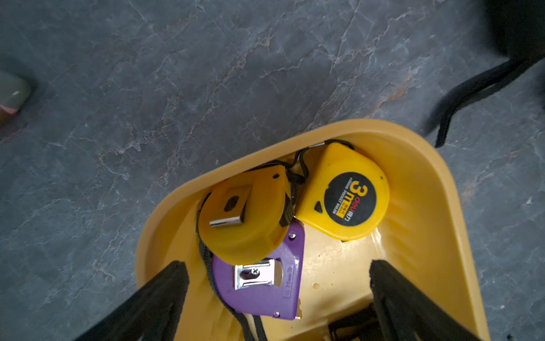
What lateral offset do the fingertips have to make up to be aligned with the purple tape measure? left 0.4 in
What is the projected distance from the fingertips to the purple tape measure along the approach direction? roughly 0.8 in
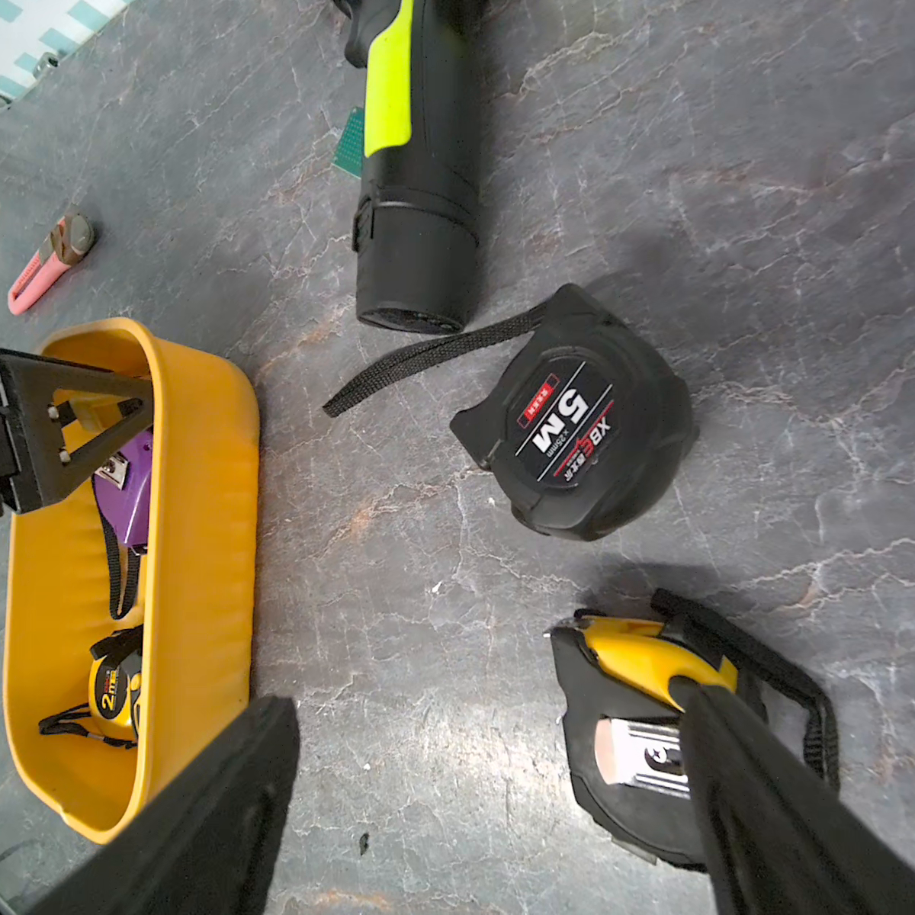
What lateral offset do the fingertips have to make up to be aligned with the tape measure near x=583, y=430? right 1.1 in
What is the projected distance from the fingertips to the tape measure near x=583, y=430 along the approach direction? roughly 3.4 in
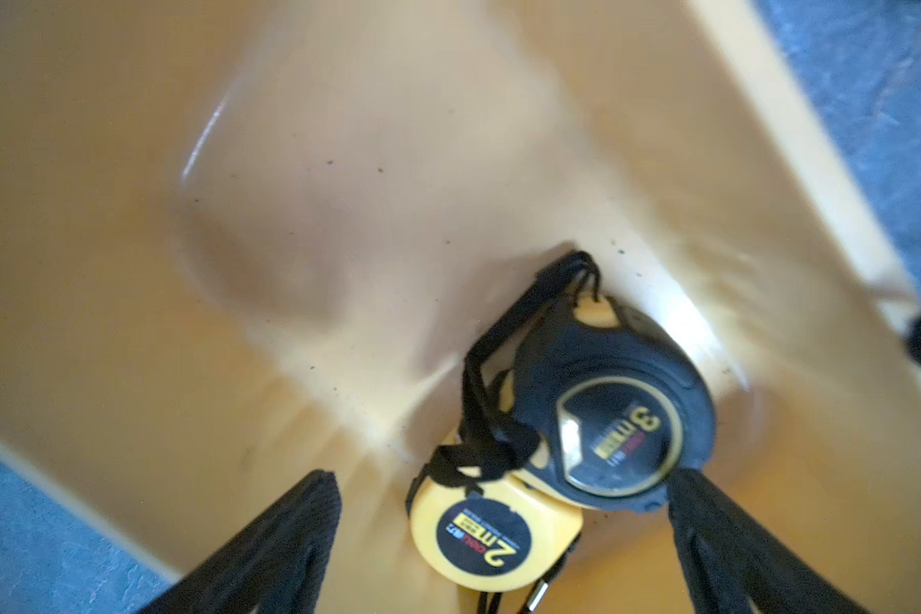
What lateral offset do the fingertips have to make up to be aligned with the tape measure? right 1.0 in
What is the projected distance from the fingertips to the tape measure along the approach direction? roughly 0.4 in
